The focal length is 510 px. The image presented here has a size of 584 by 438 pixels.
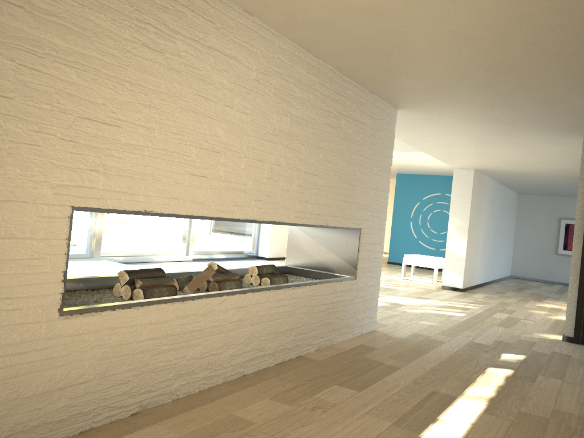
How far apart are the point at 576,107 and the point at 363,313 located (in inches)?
89.8

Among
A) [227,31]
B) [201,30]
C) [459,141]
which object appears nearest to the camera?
[201,30]

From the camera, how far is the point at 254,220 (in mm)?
2840

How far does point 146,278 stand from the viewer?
2639mm

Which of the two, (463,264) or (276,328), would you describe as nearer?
(276,328)

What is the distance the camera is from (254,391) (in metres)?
2.63

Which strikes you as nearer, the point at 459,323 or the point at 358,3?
the point at 358,3

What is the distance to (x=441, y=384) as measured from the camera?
3.08 metres

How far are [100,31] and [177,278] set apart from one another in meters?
1.74

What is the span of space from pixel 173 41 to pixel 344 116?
166cm

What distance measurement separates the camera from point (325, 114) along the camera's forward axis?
3.39 meters

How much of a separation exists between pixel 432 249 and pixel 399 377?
8.94 meters

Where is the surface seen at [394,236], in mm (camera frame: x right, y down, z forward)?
(2478, 589, 12174)

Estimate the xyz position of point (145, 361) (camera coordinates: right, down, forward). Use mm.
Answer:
(-644, 657, 2225)

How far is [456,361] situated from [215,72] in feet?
8.64

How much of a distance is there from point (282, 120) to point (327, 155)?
59 cm

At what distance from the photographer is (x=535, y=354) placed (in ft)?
13.6

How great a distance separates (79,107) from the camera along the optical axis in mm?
1855

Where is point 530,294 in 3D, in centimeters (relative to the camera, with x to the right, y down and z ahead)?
(404, 139, 859)

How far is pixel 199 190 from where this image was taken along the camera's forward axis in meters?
2.42

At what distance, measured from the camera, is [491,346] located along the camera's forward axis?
426 centimetres

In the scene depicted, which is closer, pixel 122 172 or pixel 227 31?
pixel 122 172

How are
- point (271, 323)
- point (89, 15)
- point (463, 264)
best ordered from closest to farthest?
point (89, 15) → point (271, 323) → point (463, 264)
